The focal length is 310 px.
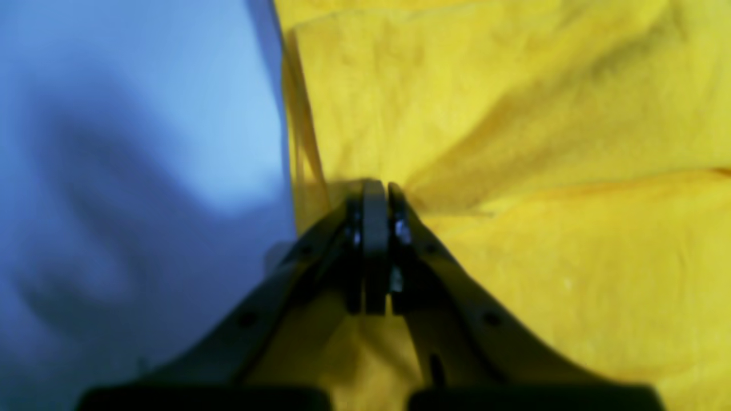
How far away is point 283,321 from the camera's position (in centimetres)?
6.5

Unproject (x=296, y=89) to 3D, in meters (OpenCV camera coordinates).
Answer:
(-0.030, -0.047, 0.124)

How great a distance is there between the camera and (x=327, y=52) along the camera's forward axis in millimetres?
122

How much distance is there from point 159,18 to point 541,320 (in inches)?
8.33

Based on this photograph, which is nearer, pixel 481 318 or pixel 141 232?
pixel 481 318

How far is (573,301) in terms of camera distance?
13.9 cm

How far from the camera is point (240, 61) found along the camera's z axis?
12.6 cm

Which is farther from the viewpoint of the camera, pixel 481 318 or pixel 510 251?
pixel 510 251

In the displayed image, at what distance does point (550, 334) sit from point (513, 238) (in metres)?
0.048

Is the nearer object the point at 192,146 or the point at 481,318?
the point at 481,318

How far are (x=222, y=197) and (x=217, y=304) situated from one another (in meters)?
0.051

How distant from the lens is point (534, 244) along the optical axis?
0.137 metres

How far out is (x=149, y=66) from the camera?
13.3 centimetres

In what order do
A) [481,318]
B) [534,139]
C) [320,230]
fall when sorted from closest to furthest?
[481,318] < [320,230] < [534,139]

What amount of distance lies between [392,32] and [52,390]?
26.9 centimetres

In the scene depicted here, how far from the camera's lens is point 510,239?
0.446 ft

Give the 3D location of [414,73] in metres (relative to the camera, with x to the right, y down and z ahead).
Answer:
(0.017, -0.055, 0.126)

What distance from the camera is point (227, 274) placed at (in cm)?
14.1

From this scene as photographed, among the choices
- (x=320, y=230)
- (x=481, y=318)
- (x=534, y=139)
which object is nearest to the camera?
(x=481, y=318)

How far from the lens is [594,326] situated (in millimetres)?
139

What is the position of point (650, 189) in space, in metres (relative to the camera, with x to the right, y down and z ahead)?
(0.122, -0.009, 0.134)

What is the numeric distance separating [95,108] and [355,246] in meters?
0.144
